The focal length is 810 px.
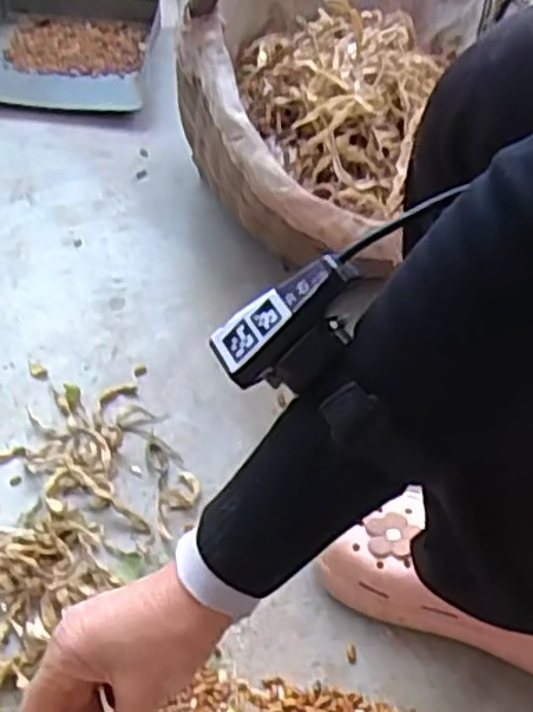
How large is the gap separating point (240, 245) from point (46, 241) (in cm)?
23.7

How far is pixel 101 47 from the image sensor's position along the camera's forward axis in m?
1.25

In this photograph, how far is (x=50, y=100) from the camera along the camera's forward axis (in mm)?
1163

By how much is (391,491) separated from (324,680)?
0.35 metres

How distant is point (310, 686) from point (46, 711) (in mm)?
304

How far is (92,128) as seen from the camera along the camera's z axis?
1.12 m

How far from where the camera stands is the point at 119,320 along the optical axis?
0.90m

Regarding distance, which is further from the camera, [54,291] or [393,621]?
[54,291]

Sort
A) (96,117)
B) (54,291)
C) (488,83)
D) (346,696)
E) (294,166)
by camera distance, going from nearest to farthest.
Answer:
(488,83), (346,696), (294,166), (54,291), (96,117)

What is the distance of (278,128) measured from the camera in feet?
2.90

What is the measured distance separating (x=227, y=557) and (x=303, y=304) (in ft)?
0.40

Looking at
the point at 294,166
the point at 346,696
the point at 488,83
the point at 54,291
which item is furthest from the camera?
the point at 54,291

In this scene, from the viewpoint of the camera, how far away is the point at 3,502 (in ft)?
2.43

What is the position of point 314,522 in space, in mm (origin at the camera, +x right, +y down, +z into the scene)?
(22, 77, 369)

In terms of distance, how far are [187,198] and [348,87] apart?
11.86 inches

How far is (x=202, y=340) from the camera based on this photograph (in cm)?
88.8

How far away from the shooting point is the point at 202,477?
76.7 cm

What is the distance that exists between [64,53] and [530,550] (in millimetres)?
1027

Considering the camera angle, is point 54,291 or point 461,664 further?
point 54,291

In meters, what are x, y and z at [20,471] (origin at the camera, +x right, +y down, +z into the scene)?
(-0.237, 0.112, 0.760)

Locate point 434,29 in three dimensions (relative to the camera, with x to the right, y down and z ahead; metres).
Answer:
(0.205, -0.400, 1.041)

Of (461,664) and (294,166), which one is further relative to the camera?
(294,166)

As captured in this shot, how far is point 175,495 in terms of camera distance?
74.9 cm
